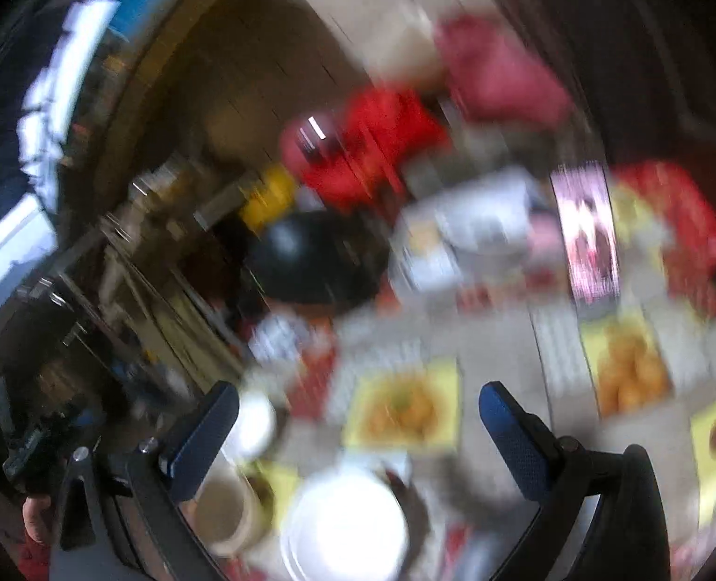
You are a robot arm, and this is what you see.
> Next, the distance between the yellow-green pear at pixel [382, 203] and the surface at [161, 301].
I can't find the yellow-green pear in this picture.
> Where in the image do you see the wok, and how far from the camera (in centimetres)?
[315, 259], 50.4 centimeters
> Depth reading at the small white dish at pixel [254, 425]?
Roughly 45.2 centimeters.
> Could you figure out which of the surface at [128, 423] and the surface at [327, 391] is farther away?
The surface at [128, 423].
> Need depth of the tan bowl from the camera.
Roughly 32.4 centimeters.
> Tell me: the surface at [584, 282] or the surface at [262, 508], which is nearer the camera?
The surface at [584, 282].
